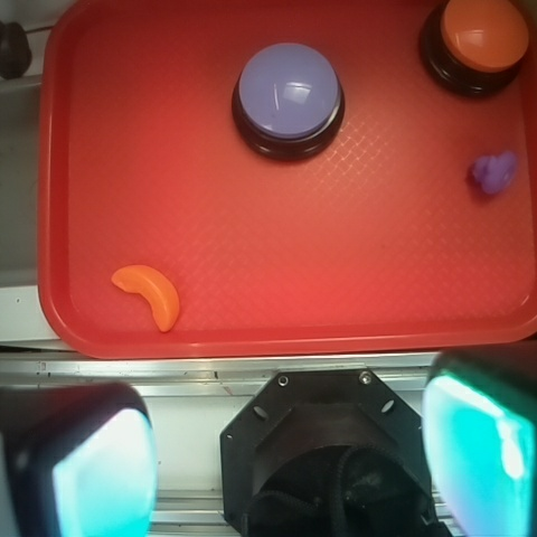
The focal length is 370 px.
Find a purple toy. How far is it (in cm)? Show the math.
Pixel: (493, 172)
Edges: (474, 180), (516, 166)
Size in the image = √((516 − 474)² + (180 − 166)²) = 44 px
Real size ≈ 3.6 cm
Distance = focal length × real size ÷ size in the image = 370 × 3.6 ÷ 44 = 30.3 cm
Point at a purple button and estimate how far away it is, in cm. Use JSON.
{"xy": [286, 90], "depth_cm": 27.4}
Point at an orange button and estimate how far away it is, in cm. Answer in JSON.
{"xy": [482, 31], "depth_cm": 27.7}
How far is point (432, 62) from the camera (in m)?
0.305
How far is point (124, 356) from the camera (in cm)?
28.9
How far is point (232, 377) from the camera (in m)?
0.296
